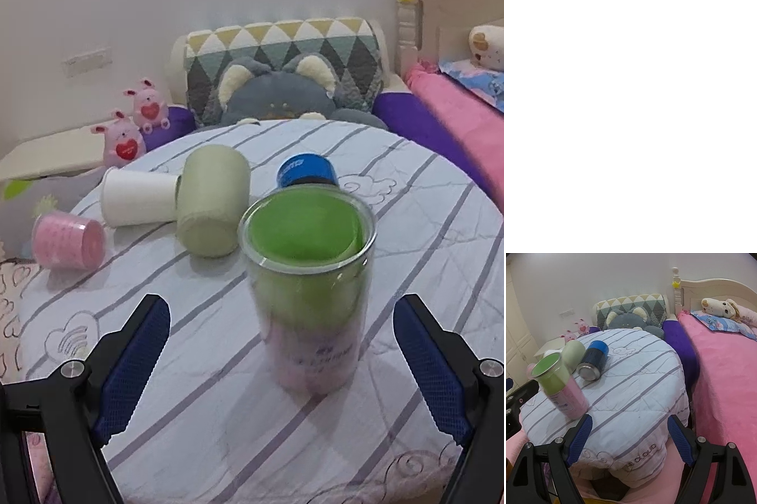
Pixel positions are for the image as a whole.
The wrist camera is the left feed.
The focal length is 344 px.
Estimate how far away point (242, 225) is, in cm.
16.8
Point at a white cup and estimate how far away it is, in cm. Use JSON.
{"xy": [136, 197], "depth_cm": 34.7}
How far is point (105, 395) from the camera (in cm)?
6.4
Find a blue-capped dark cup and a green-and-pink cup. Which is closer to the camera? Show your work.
Blue-capped dark cup: at (306, 172), depth ≈ 32.7 cm
Green-and-pink cup: at (307, 286), depth ≈ 14.9 cm
Compare the depths: 14.9 < 32.7
Answer: green-and-pink cup
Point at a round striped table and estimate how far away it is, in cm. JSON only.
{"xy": [453, 263], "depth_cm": 28.5}
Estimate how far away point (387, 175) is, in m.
0.407
